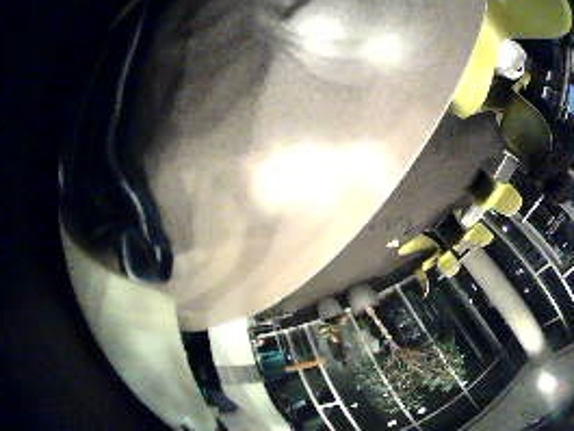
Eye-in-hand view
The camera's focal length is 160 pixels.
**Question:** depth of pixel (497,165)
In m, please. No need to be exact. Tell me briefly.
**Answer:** The distance from the camera to pixel (497,165) is 1.04 m.

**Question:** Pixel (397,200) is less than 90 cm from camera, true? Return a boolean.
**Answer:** false

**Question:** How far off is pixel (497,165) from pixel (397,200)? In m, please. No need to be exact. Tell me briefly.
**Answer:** Taking depth into account, pixel (397,200) and pixel (497,165) are 2.39 m apart.

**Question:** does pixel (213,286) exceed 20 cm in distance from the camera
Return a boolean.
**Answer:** false

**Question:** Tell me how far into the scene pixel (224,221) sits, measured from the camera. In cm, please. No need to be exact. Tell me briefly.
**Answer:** Pixel (224,221) has a depth from the camera of 8 cm.

